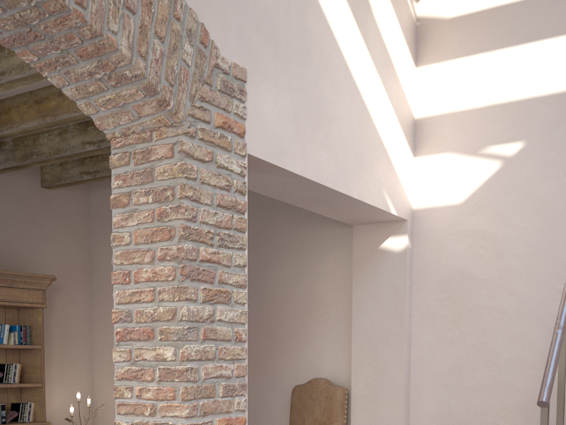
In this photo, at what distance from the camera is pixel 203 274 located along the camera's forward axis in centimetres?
309

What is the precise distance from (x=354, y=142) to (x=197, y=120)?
140 cm

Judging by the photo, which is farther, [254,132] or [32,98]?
[32,98]

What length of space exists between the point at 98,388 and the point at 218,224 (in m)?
3.65

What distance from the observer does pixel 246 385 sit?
10.7 feet

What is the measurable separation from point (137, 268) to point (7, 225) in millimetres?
3119

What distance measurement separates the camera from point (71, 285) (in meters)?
6.31

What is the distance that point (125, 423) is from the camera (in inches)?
120

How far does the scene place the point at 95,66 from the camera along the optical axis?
2946 millimetres

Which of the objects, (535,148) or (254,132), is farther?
(535,148)

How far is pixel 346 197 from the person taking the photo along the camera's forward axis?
433cm

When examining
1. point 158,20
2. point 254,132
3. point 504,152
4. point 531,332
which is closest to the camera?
point 158,20

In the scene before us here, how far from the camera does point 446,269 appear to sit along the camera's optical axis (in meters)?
4.86

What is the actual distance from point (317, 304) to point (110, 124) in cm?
248

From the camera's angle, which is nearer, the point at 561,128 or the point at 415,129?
the point at 561,128

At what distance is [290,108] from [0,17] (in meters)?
1.45

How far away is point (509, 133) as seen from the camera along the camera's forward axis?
190 inches

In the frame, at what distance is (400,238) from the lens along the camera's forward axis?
497 centimetres

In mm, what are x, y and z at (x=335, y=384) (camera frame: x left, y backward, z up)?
(-358, -5025, -1133)

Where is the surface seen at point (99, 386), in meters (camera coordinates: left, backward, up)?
(1.58, -6.30, -1.44)

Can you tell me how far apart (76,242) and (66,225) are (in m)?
0.16

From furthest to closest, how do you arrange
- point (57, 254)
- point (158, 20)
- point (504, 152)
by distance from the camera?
point (57, 254)
point (504, 152)
point (158, 20)

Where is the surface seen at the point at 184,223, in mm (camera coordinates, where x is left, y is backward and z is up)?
(382, -3040, -44)
